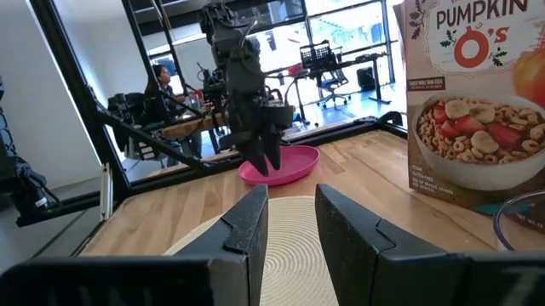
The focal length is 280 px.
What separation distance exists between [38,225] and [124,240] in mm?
404

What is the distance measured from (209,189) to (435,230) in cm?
47.2

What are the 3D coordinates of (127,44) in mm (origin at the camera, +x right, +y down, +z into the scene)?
(-1747, -1331, 3323)

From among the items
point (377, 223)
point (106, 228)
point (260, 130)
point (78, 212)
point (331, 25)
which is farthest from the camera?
point (331, 25)

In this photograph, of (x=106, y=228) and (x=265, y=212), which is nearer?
(x=265, y=212)

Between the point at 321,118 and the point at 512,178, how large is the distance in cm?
335.5

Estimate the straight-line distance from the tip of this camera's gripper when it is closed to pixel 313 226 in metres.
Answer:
0.331

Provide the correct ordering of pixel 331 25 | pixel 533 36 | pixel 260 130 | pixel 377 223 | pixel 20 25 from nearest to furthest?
pixel 377 223, pixel 533 36, pixel 260 130, pixel 20 25, pixel 331 25

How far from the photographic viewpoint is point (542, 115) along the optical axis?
0.273 meters

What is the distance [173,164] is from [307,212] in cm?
49.3

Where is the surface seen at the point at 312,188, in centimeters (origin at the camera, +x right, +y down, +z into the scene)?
(8.1, 6.8, 54.5)

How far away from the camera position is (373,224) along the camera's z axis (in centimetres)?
7.2

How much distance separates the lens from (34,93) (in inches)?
112.48

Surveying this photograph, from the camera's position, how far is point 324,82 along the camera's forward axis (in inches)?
160.23

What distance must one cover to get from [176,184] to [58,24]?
1.489 feet

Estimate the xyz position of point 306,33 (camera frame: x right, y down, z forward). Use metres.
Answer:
(0.518, -1.747, 3.981)

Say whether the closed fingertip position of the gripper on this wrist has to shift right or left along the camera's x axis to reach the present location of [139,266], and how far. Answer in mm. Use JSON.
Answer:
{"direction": "left", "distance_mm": 27}

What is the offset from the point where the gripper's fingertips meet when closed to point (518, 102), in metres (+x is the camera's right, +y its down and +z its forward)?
(0.248, -0.073, 0.176)

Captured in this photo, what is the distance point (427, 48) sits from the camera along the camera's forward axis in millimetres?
342

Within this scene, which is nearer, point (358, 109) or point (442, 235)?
point (442, 235)

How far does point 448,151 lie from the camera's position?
367 millimetres

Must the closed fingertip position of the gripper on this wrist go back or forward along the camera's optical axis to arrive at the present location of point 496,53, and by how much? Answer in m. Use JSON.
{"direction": "forward", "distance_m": 0.177}

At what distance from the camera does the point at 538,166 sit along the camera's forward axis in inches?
11.40

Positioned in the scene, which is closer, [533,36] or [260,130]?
[533,36]

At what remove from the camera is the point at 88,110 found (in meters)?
0.661

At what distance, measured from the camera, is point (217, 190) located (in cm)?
64.3

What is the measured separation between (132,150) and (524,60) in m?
0.789
